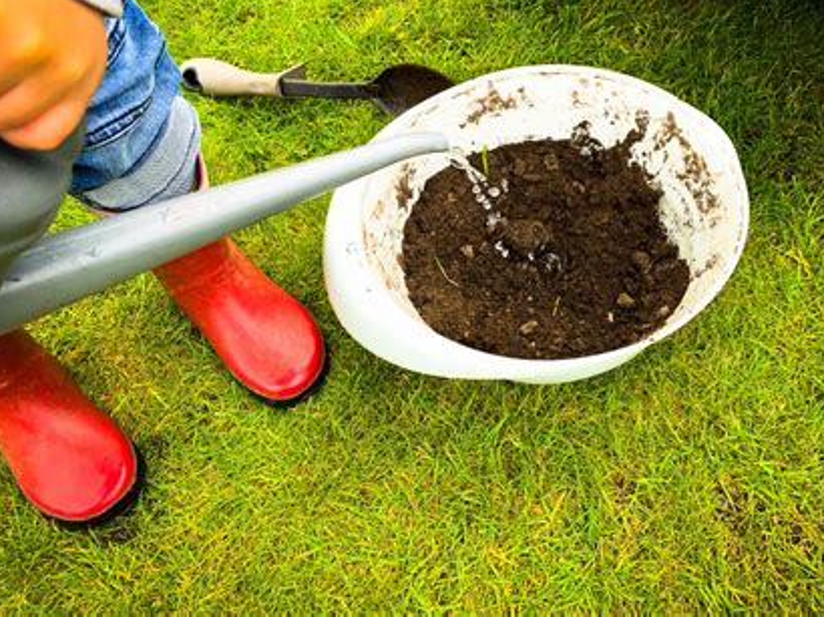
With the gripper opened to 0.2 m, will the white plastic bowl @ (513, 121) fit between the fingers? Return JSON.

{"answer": false}

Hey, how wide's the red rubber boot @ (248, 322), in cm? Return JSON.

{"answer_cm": 6.6}

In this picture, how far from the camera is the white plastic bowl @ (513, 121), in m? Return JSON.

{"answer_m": 0.948}

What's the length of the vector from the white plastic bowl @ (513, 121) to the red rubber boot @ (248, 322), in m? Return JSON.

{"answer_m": 0.245}

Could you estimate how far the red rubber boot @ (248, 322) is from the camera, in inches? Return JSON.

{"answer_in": 37.7}

